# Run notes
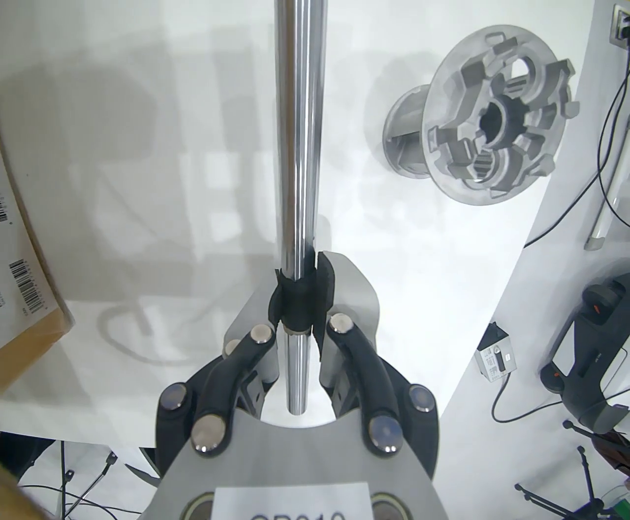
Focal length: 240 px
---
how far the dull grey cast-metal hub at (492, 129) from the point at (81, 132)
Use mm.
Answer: 193
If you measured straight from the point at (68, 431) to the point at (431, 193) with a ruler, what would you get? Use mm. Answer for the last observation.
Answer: 370
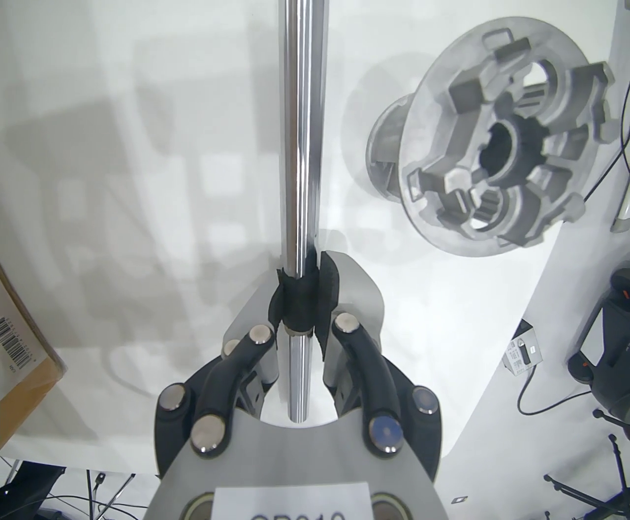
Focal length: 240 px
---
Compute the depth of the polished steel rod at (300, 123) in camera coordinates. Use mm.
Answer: 79
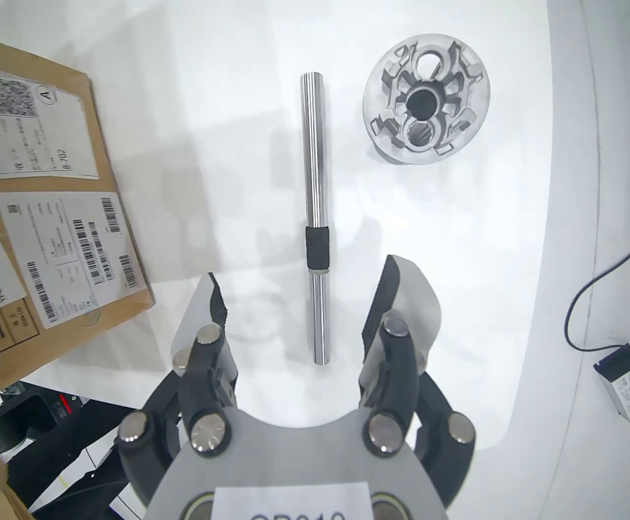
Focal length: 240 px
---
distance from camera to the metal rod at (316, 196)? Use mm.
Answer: 178
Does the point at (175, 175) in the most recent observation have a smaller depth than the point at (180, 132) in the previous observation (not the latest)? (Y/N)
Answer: N
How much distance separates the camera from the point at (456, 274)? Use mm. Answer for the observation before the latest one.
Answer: 140
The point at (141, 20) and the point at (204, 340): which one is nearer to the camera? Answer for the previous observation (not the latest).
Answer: point at (141, 20)
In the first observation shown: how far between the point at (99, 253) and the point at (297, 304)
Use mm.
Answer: 132
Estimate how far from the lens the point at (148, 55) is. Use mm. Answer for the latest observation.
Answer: 187
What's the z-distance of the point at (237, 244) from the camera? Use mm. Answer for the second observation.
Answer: 126
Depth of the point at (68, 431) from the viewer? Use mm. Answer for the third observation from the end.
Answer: 209
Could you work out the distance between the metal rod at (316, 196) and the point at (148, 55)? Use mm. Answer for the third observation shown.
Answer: 191
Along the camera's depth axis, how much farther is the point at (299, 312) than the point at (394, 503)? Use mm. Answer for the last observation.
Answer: 172
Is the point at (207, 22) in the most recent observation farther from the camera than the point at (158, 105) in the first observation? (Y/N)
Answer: Y
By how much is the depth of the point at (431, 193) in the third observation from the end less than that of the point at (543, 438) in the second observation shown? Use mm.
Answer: 1090
